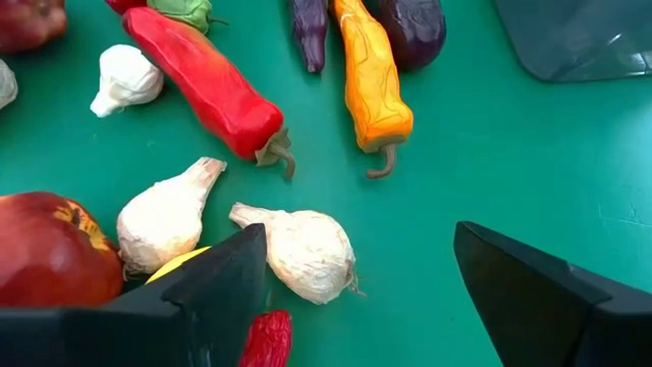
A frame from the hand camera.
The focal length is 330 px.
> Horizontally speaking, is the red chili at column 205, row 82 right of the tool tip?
no
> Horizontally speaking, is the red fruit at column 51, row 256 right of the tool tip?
no
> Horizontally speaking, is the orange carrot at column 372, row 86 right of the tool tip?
yes
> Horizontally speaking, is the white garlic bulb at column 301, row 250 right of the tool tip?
no
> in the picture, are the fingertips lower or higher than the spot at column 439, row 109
lower
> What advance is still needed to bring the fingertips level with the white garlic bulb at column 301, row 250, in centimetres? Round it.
4 centimetres
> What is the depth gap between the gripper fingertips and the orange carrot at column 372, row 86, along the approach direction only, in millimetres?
112 millimetres
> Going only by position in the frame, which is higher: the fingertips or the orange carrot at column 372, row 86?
the orange carrot at column 372, row 86
